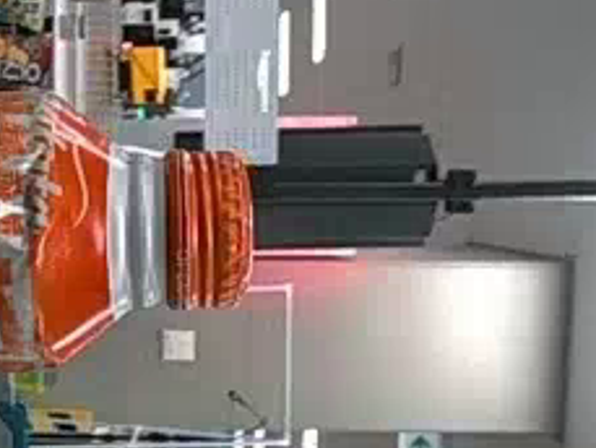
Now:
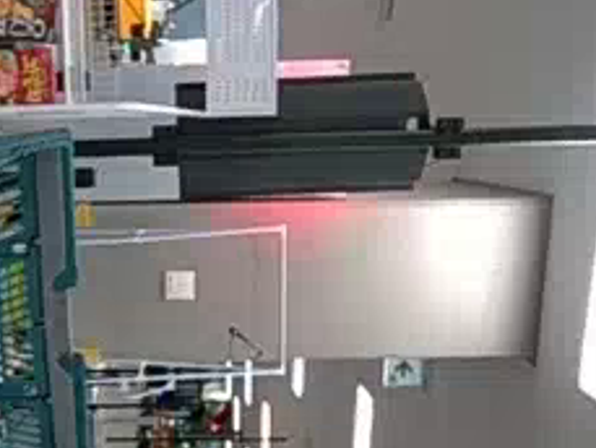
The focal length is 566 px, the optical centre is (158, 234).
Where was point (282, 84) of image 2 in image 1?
[283, 134]
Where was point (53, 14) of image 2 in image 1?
[48, 58]
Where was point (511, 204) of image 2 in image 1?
[528, 267]
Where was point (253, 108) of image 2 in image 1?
[253, 156]
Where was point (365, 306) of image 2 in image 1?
[376, 372]
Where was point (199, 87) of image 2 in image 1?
[197, 135]
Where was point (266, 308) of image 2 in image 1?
[270, 373]
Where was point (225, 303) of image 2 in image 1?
[226, 366]
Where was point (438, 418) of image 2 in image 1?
out of view
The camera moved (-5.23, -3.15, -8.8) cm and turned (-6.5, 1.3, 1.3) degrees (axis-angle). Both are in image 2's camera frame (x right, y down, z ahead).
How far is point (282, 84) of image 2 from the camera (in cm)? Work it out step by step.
Match in image 1: (283, 134)
Lens distortion: small
Without the rotation = (283, 134) rotated by (6.5, -1.3, -1.3) degrees = (270, 64)
Disparity in y = 64 - 84 = -20 px
Pixels from centre = 64 - 234 = -170 px
Depth = (focal length * move down - pixels from centre * move ahead) / disparity = (566 * (-3.15) - (-170) * (-8.8)) / (-20) = (-1782.9 - 1496) / (-20) = -3278.9 / (-20) = 163.9 cm
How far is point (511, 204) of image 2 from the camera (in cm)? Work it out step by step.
Match in image 1: (528, 267)
Lens distortion: small
Without the rotation = (528, 267) rotated by (6.5, -1.3, -1.3) degrees = (510, 195)
Disparity in y = 195 - 204 = -9 px, too small to triangulate
Depth by eye ~ 232.8 cm
